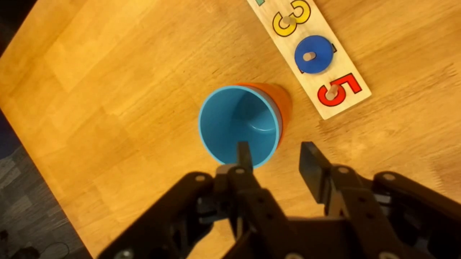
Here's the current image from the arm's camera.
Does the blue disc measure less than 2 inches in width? yes
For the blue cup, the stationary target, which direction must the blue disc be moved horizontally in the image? left
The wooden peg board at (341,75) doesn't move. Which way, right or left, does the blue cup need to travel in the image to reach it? right
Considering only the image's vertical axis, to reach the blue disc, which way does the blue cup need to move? up
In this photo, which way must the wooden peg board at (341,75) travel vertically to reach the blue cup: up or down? down
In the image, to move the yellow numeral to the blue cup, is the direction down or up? down
